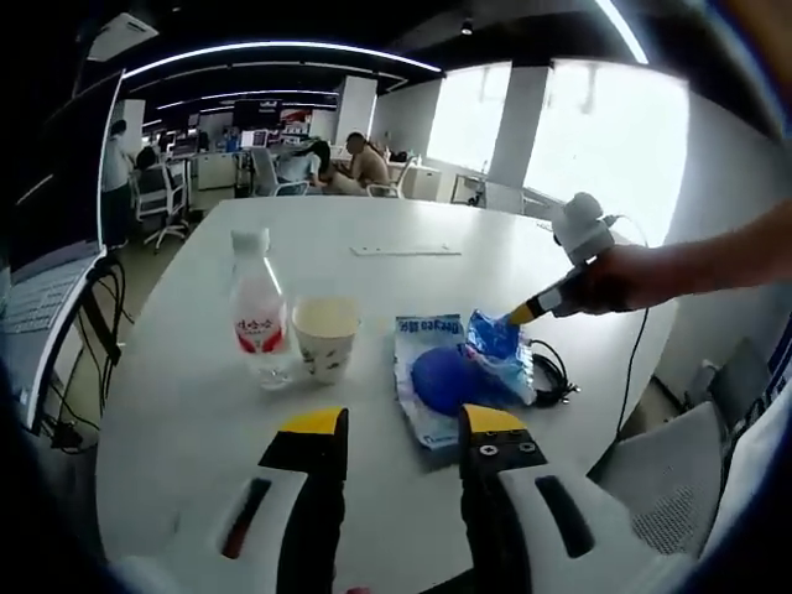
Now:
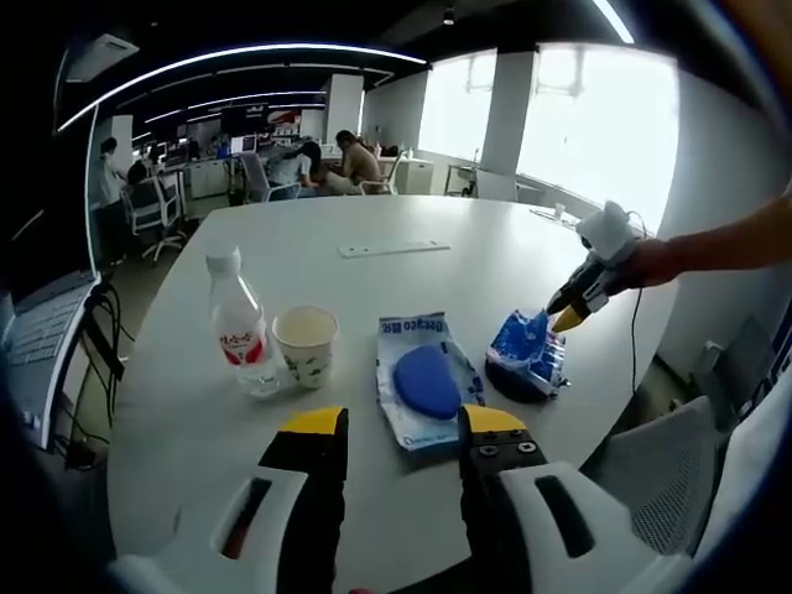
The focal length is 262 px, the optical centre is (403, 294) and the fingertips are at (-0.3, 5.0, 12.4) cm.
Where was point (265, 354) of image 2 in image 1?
[283, 343]
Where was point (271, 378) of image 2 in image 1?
[283, 370]
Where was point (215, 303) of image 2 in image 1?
[235, 285]
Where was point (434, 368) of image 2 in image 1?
[451, 368]
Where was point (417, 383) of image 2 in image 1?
[435, 382]
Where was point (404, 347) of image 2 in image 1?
[420, 346]
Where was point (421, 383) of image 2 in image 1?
[438, 382]
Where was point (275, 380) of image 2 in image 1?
[287, 373]
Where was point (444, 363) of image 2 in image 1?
[460, 364]
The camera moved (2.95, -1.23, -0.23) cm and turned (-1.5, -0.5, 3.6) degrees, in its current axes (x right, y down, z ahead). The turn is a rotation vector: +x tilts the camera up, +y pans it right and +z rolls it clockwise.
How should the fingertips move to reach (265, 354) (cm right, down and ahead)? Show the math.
Same point in image 1: (283, 343)
Lens distortion: too large to triangulate
Depth ≈ 23.2 cm
Right of the camera ≈ -13.9 cm
Down from the camera ≈ 6.0 cm
Offset = (right, down, depth) - fingertips = (-13.9, 6.0, 23.2) - (-0.3, 5.0, 12.4) = (-13.6, 1.0, 10.8) cm
Is that point where the fingertips would close? no
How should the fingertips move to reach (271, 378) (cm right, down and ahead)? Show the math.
Same point in image 1: (283, 370)
Lens distortion: too large to triangulate
Depth ≈ 25.5 cm
Right of the camera ≈ -14.7 cm
Down from the camera ≈ 9.3 cm
Offset = (right, down, depth) - fingertips = (-14.7, 9.3, 25.5) - (-0.3, 5.0, 12.4) = (-14.4, 4.3, 13.1) cm
Is that point where the fingertips would close? no
